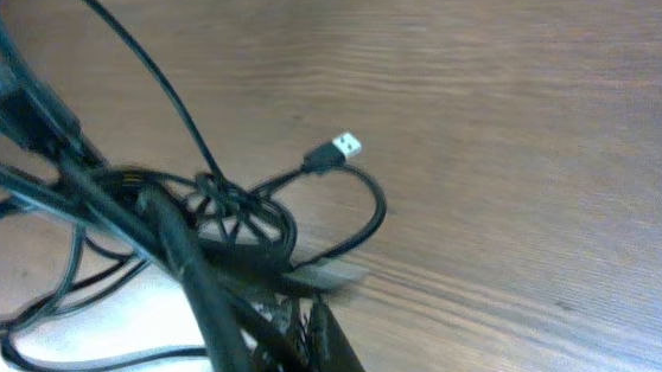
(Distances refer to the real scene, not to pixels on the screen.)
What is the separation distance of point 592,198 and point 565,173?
0.022 m

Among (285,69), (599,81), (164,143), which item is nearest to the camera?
(599,81)

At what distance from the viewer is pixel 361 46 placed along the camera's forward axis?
0.320m

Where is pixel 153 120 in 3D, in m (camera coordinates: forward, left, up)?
(0.429, 0.204, 0.076)

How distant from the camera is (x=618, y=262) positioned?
250mm

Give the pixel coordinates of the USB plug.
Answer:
(339, 149)

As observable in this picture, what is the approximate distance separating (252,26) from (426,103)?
0.621 ft

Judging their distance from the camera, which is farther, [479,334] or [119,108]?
[119,108]

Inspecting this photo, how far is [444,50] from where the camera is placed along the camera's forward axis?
292 mm

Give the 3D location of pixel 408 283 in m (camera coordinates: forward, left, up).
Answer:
(0.307, -0.060, -0.077)

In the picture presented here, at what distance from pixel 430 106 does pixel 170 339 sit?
1.207ft

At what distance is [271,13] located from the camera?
0.358 meters

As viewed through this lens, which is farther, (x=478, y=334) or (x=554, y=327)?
(x=478, y=334)

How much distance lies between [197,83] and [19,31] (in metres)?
0.396

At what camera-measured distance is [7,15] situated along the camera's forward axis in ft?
1.874

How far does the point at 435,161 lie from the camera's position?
0.296m

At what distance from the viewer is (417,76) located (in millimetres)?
301

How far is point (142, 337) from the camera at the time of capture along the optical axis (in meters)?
0.443
